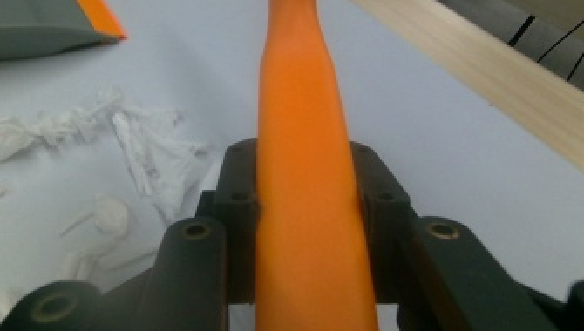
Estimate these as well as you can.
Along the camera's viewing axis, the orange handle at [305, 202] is 7.6 cm out.
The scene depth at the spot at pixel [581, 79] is 122.7 cm.
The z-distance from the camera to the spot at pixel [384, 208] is 7.6 cm.
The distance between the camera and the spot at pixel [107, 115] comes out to 17.9 cm.
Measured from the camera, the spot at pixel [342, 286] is 7.0 cm away.
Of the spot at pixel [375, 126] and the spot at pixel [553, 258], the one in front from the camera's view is the spot at pixel [553, 258].
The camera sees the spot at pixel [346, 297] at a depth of 7.0 cm.
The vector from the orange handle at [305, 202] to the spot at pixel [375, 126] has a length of 13.2 cm.
